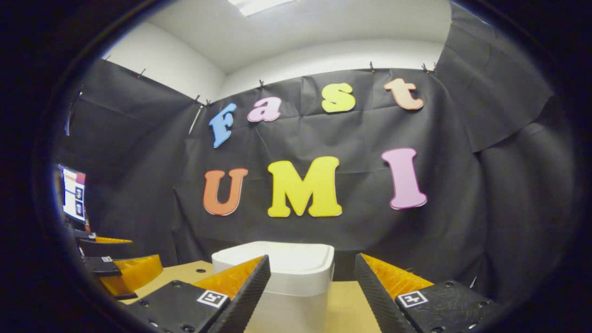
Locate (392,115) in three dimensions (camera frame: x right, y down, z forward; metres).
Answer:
(0.468, -0.301, 0.735)

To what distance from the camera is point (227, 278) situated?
0.309 ft

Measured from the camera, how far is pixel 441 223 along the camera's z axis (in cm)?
49.3

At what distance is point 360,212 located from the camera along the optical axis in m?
0.645

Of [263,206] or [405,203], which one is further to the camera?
[263,206]

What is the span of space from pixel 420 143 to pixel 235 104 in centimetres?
121.4

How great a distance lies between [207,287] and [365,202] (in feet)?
2.219

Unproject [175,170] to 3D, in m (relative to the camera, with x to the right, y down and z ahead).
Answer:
(-0.855, 0.007, 1.013)

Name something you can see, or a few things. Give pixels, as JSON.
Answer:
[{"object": "bin", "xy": [285, 295]}]

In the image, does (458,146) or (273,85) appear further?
(273,85)

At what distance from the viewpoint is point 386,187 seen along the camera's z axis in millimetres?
636

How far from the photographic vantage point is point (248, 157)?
947 millimetres

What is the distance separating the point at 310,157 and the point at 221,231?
655 mm

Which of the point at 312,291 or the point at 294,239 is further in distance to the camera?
the point at 294,239

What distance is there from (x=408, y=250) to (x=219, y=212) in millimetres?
962

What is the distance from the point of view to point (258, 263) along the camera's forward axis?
0.420 ft

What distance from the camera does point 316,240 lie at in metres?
0.668

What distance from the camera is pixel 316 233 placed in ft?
2.235
